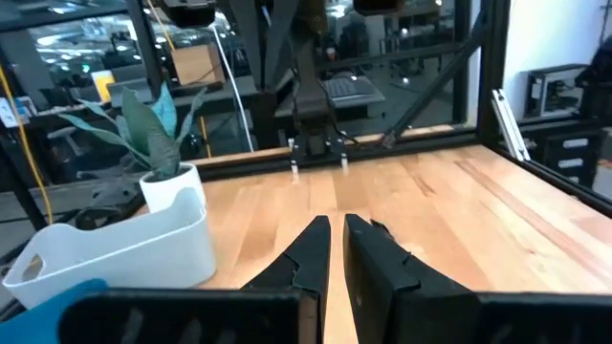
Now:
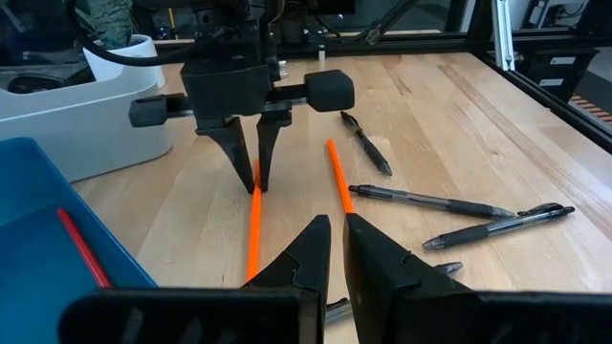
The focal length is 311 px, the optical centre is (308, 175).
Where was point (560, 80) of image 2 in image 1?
[579, 160]
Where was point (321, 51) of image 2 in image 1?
[343, 159]
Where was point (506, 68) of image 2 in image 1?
[521, 158]
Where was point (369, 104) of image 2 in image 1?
[396, 209]
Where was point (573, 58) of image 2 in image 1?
[585, 140]
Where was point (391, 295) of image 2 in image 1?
on the gripper
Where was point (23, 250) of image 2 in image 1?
out of view
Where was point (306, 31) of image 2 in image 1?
[328, 143]
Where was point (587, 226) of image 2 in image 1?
out of view
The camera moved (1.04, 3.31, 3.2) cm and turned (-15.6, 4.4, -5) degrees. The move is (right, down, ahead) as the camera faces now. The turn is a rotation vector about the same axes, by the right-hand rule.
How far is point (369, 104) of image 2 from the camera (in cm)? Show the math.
In image 1: (396, 209)
Lens distortion: small
Without the rotation = (396, 209) rotated by (15.6, -4.4, 5) degrees = (371, 130)
Shift in y = 130 - 104 = 26 px
Pixels from centre = 130 - 175 = -45 px
Depth = (focal length * move down - pixels from centre * move ahead) / shift = (311 * 3.31 - (-45) * 3.2) / 26 = (1029.41 - (-144)) / 26 = 1173.41 / 26 = 45.1 cm
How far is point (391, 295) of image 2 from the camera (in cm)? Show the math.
In image 1: it moves with the camera, so can't triangulate
Estimated depth ~ 6.0 cm
